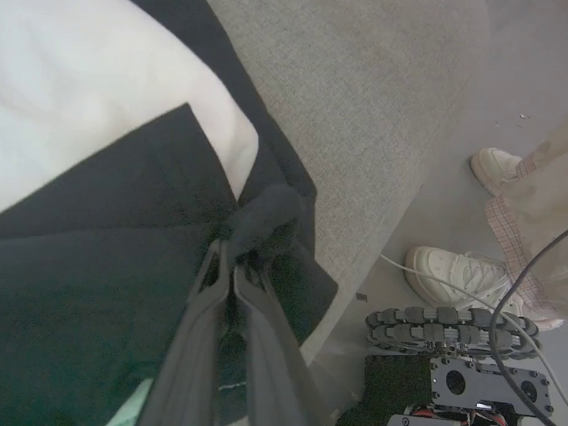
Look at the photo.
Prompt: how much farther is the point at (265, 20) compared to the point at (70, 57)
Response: About 6.5 centimetres.

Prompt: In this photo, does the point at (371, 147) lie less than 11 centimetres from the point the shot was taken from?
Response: Nope.

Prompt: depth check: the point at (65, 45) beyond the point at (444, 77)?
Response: Nope.

